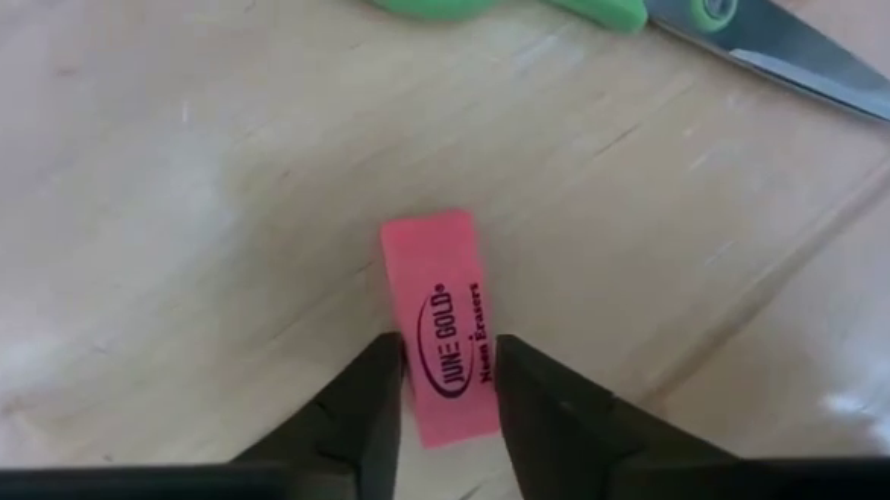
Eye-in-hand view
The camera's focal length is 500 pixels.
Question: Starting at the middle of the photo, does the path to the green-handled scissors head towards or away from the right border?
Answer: towards

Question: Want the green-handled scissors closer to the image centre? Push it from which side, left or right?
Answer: right

